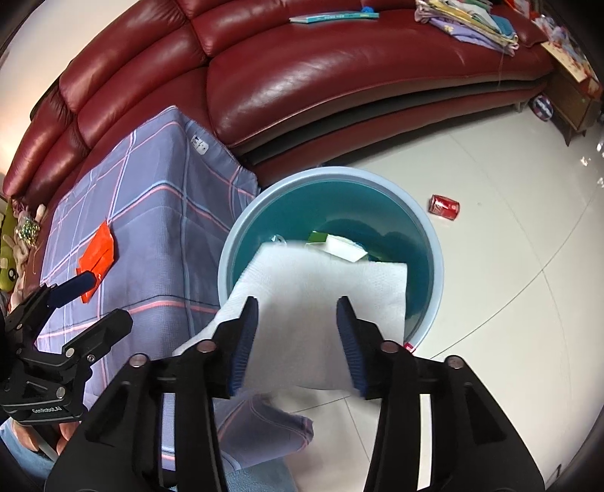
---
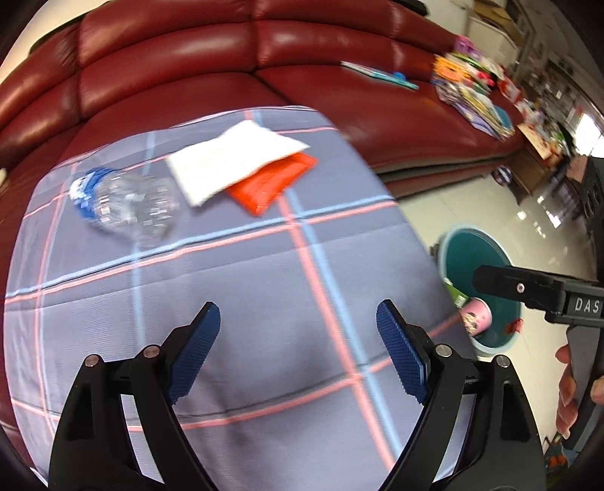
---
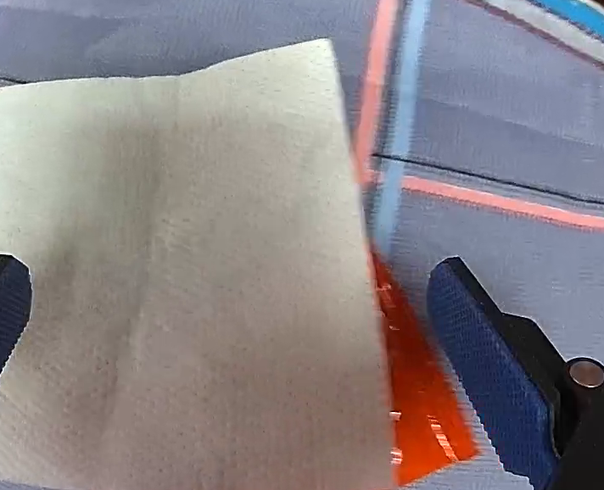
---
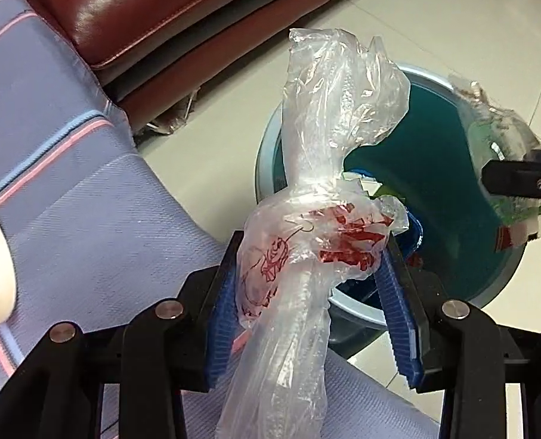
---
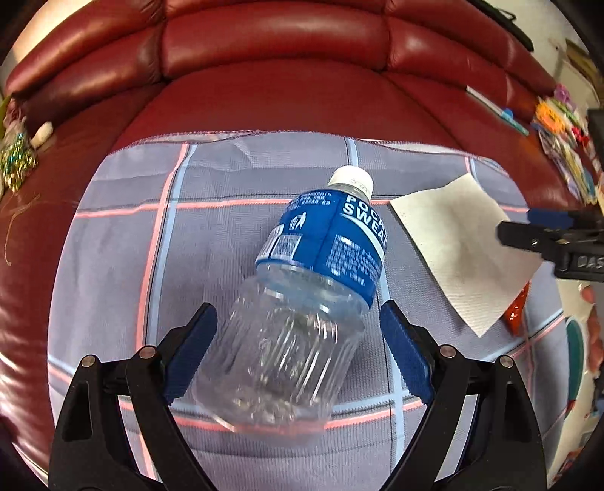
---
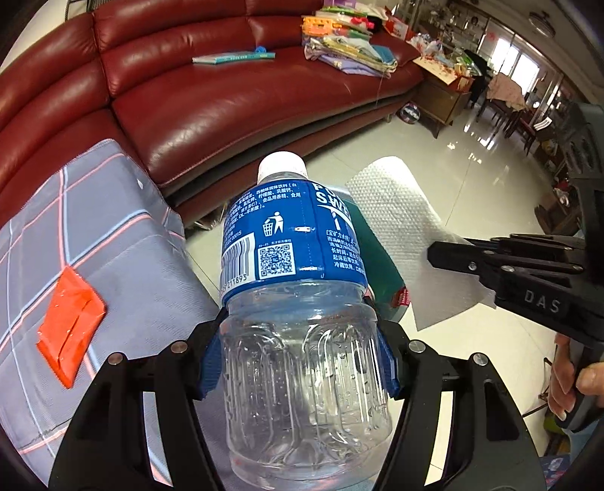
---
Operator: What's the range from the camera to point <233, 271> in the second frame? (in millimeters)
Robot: 196 millimetres
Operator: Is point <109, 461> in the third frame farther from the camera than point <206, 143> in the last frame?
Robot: no
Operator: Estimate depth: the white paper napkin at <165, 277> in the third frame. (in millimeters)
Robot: 155 millimetres
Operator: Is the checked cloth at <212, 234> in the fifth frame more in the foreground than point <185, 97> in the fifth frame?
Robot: yes
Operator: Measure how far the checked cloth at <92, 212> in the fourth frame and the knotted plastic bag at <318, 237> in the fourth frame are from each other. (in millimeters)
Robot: 135 millimetres
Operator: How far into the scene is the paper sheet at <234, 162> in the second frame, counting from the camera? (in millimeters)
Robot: 242 millimetres
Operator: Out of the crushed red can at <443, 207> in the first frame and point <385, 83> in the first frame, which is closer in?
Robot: point <385, 83> in the first frame
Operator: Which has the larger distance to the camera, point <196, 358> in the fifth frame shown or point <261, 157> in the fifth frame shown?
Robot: point <261, 157> in the fifth frame shown
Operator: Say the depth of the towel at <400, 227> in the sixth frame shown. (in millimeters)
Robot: 162 millimetres
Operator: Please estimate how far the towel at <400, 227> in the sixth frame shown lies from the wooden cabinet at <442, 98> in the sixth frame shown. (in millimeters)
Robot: 1688 millimetres
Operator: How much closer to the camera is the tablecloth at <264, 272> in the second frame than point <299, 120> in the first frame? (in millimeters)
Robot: 267 millimetres
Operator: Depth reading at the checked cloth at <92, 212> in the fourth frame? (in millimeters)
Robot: 184 millimetres
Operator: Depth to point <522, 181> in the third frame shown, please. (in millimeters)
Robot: 166 millimetres
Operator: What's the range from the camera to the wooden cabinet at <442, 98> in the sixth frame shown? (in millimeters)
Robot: 1153 millimetres
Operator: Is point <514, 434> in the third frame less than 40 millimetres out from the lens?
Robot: no
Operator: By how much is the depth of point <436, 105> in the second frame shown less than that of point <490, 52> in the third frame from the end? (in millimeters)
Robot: 223 millimetres
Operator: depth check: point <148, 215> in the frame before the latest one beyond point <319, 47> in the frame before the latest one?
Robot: no
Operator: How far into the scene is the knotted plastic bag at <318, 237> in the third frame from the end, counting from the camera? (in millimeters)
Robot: 108 millimetres
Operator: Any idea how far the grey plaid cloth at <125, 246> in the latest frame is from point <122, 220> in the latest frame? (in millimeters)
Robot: 37 millimetres
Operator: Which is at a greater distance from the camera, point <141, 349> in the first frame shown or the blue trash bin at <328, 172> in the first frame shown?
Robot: the blue trash bin at <328, 172> in the first frame shown
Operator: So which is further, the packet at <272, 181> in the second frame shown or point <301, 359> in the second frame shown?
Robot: the packet at <272, 181> in the second frame shown
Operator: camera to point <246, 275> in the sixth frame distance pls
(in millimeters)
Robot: 80 millimetres
